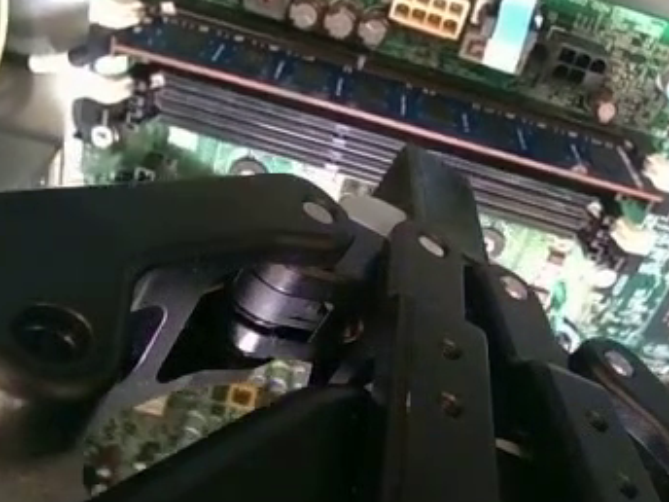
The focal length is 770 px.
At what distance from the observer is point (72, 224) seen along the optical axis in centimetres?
8.7

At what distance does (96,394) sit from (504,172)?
0.536 feet

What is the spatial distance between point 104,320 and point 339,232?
0.146 ft

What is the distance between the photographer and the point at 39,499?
6.8cm

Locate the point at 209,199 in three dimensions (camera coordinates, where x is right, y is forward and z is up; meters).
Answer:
(-0.017, 0.104, 0.007)

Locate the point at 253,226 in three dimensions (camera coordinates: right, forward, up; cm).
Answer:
(-1.1, 10.3, 0.3)

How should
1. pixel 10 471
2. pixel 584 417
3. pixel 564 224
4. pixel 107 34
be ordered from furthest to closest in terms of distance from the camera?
pixel 564 224
pixel 107 34
pixel 584 417
pixel 10 471

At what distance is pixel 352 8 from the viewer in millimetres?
193

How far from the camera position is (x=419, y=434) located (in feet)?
0.25

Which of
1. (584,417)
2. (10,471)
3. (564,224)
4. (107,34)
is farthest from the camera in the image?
(564,224)

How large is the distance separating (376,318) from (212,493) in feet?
0.12

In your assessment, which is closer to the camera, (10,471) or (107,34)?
(10,471)

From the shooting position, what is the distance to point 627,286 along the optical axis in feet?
0.78

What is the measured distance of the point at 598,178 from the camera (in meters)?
0.18

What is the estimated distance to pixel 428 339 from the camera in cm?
9.3

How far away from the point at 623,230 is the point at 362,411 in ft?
0.48

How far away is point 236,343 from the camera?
0.360ft

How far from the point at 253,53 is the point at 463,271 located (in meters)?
0.09

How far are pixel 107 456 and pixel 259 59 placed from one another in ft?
0.60

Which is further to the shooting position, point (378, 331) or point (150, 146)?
point (150, 146)

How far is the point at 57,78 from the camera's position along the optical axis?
0.759 ft

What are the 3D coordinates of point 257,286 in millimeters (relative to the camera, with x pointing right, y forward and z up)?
(-11, 108, -5)

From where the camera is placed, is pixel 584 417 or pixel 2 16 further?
pixel 2 16
